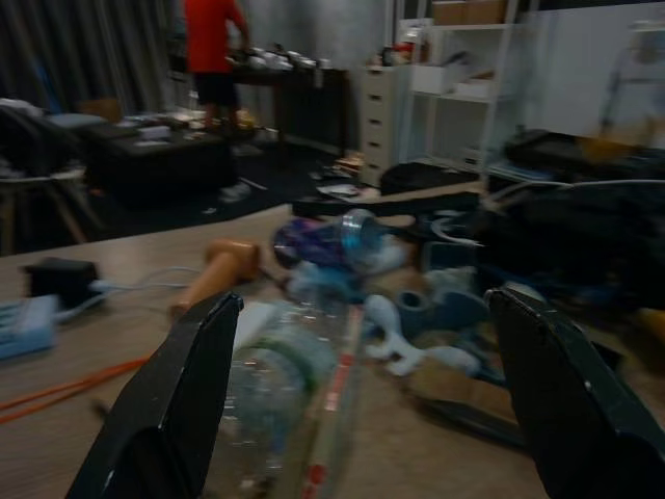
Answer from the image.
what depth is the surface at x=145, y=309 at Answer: ~420 mm
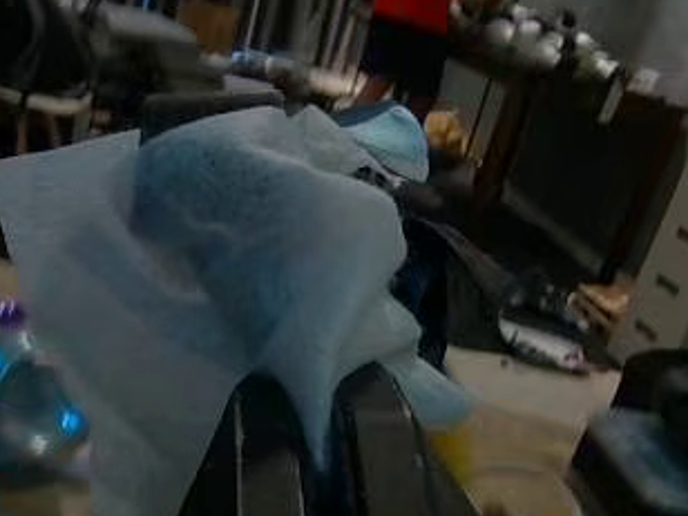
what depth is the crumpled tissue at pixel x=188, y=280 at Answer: ~115 mm
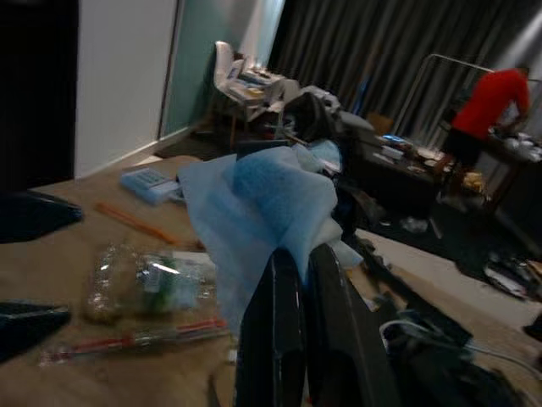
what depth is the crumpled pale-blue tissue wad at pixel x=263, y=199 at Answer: ~118 mm
